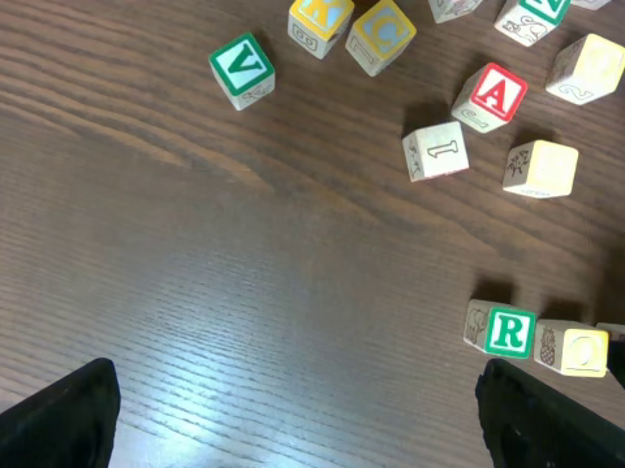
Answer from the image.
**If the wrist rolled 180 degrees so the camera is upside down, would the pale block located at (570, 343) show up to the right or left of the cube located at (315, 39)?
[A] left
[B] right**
A

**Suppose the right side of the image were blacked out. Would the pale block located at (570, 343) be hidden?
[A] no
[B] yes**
B

